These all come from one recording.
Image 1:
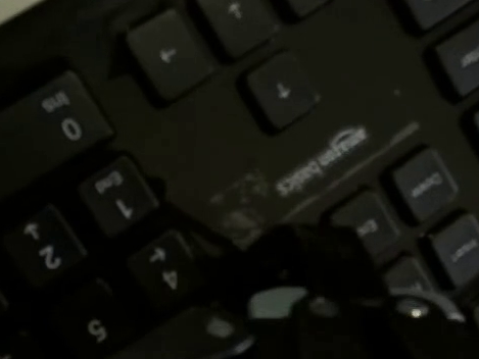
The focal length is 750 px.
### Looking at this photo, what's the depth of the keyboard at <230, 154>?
0.170 m.

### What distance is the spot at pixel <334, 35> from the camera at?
0.181 m.

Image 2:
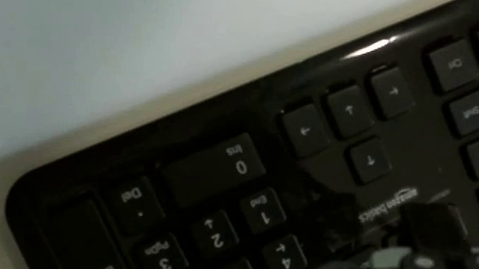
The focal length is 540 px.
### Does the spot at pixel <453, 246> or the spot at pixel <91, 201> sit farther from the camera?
The spot at pixel <91, 201>.

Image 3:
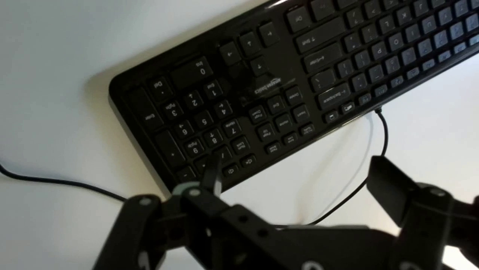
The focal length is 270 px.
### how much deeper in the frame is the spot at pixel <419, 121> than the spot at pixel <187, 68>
0.100 m.

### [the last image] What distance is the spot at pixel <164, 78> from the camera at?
0.226 m.

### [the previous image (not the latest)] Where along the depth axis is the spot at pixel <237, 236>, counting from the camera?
0.192 m.

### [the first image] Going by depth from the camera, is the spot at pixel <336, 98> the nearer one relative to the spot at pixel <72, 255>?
No.

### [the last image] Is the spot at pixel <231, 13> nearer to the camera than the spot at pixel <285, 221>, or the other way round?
The spot at pixel <231, 13>.

